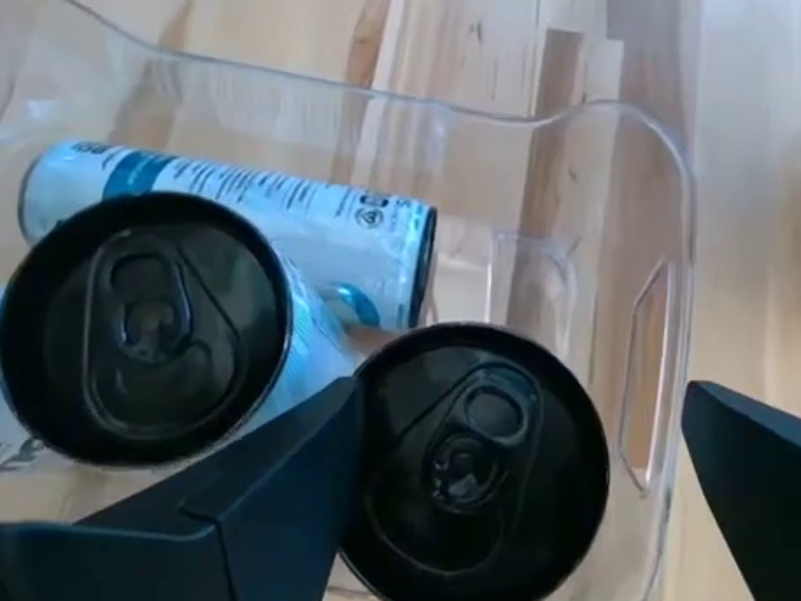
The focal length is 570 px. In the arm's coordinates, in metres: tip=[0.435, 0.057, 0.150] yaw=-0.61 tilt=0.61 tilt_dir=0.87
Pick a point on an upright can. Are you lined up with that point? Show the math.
Upright can: at (470, 442)
Spot straight below the gripper: (532, 403)
Gap right in the image ≈ -0.011 m
Gap up in the image ≈ -0.007 m
Image right, in the arm's axes = (cos(yaw), sin(yaw)) = (cos(-0.61), sin(-0.61)) = (0.820, -0.573)
Image up, in the arm's axes = (-sin(yaw), cos(yaw)) = (0.573, 0.820)
Move = gap right × image right + gap up × image up = -0.011 × (0.820, -0.573) + (-0.007) × (0.573, 0.820) = (-0.013, 0.001) m
New position = tip + move = (0.435, 0.057) + (-0.013, 0.001) = (0.422, 0.058) m
Distance to move = √((-0.013)² + 0.001²) = 0.013 m
Lined up (within 0.02 m)? 0.013 < 0.02, so yes
